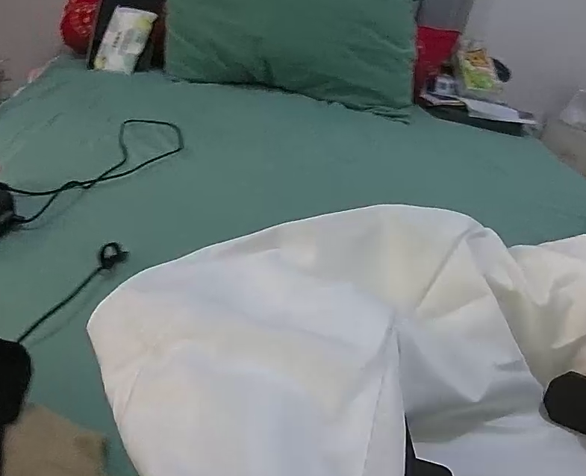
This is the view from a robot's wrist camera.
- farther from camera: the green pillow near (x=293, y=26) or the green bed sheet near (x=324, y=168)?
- Of the green pillow near (x=293, y=26) and the green bed sheet near (x=324, y=168), the more distant from the viewpoint is the green pillow.
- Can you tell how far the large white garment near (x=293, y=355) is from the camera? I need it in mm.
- From the lens, the large white garment near (x=293, y=355) is about 100 mm away.
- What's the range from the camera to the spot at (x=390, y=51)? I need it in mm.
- The camera sees the spot at (x=390, y=51) at a depth of 1083 mm.
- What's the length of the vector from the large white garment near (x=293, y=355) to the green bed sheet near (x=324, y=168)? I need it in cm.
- The large white garment near (x=293, y=355) and the green bed sheet near (x=324, y=168) are 66.4 cm apart.
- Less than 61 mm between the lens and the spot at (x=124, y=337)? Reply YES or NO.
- NO
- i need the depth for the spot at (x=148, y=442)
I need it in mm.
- The distance from the camera to the spot at (x=148, y=442) is 82 mm.
